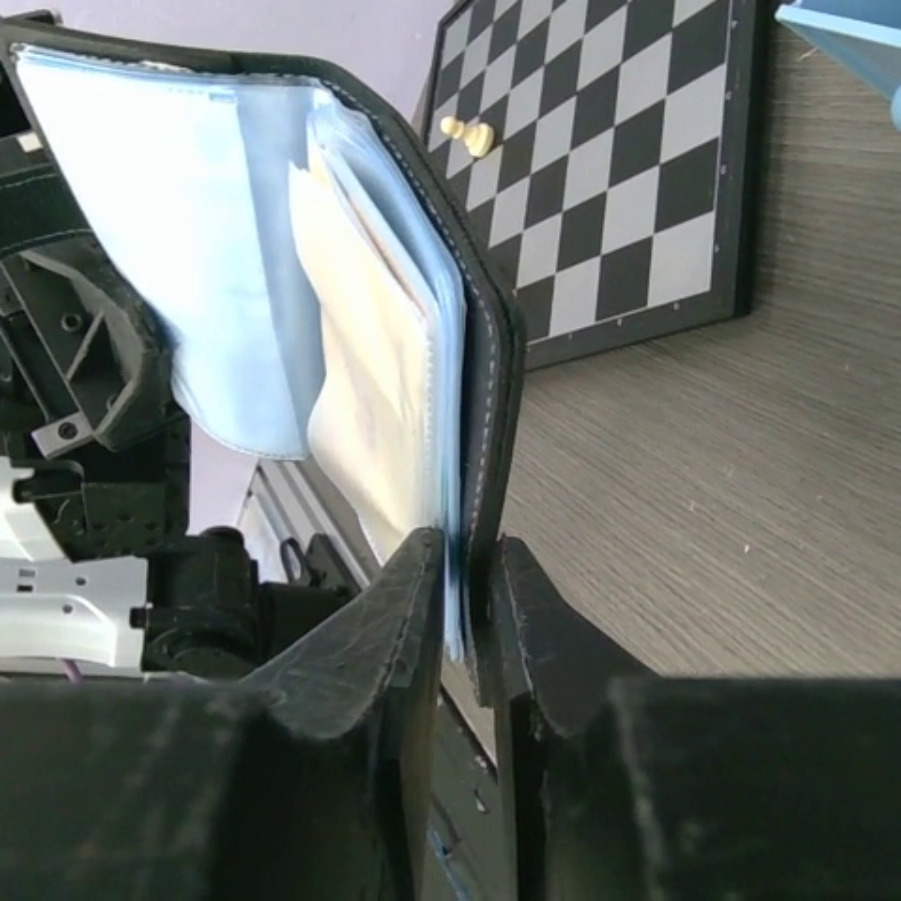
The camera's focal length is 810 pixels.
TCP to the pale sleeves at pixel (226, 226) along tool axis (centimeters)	6.3
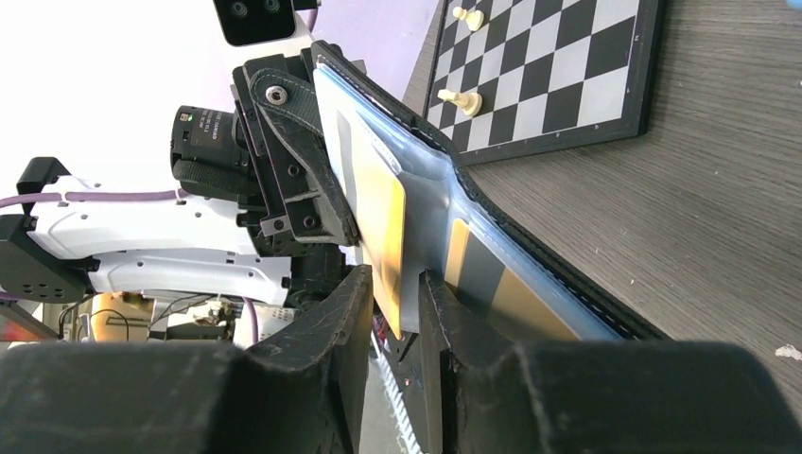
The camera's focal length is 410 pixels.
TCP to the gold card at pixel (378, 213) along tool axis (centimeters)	1.1
